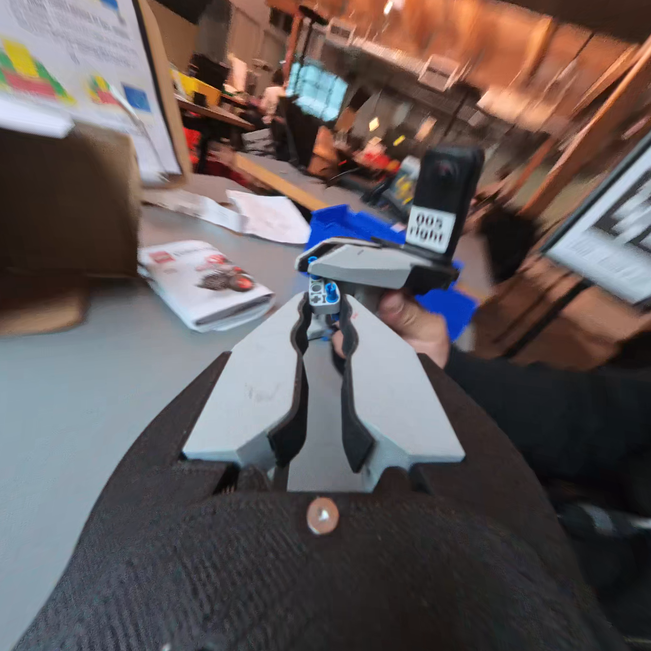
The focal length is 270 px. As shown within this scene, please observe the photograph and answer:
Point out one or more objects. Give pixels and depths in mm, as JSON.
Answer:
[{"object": "table", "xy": [88, 370], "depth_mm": 202}, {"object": "booklet", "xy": [204, 281], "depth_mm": 305}]

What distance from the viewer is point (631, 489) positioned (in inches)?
9.48

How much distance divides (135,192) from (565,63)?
657.6 centimetres

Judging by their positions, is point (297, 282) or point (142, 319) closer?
point (142, 319)

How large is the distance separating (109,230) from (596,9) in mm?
4544

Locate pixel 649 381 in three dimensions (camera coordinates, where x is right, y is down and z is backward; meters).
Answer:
(0.329, 0.057, -0.277)

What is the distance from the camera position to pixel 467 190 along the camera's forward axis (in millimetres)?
209

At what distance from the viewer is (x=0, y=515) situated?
5.17 inches

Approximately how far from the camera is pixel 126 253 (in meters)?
0.280

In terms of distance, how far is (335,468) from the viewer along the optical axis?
220mm

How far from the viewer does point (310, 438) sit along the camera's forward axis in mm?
233

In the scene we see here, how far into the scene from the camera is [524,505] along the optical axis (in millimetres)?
55

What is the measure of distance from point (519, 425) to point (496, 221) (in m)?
3.232

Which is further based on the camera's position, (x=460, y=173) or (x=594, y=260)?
(x=594, y=260)

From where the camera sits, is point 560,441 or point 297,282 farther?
point 297,282

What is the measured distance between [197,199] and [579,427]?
60.7cm

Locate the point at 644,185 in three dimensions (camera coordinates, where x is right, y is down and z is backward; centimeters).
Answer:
(65.0, -28.6, -55.8)

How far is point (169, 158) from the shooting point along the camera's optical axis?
0.383 meters
